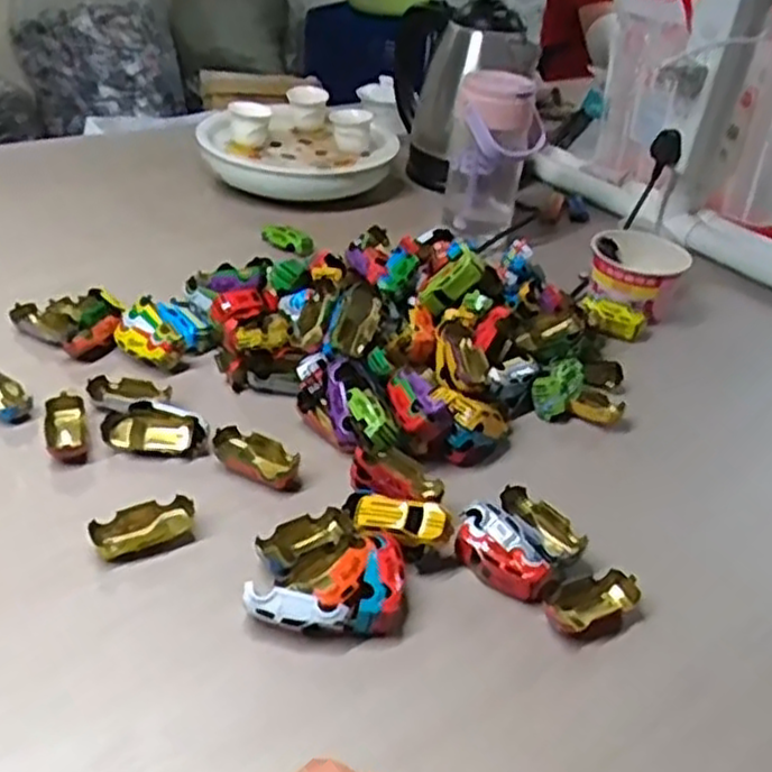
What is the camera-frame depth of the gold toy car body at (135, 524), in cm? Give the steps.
Edge pixels: (93, 545), (195, 511)
Actual size across the line of sight: about 6.9 cm
Apparent size = sqrt((195 - 93)^2 + (545 - 511)^2) = 108 px
Focal length: about 810 px
Distance from the camera = focal length * actual size / apparent size = 810 * 6.9 / 108 = 51.8 cm
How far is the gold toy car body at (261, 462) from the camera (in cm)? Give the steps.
Edge pixels: (211, 441), (299, 476)
Actual size across the line of sight: about 6.8 cm
Apparent size = sqrt((299 - 211)^2 + (476 - 441)^2) = 95 px
Distance from the camera = focal length * actual size / apparent size = 810 * 6.8 / 95 = 58.0 cm
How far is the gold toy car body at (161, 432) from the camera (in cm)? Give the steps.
Edge pixels: (100, 426), (209, 435)
Actual size across the line of sight: about 8.0 cm
Apparent size = sqrt((209 - 100)^2 + (435 - 426)^2) = 109 px
Distance from the camera = focal length * actual size / apparent size = 810 * 8.0 / 109 = 59.4 cm
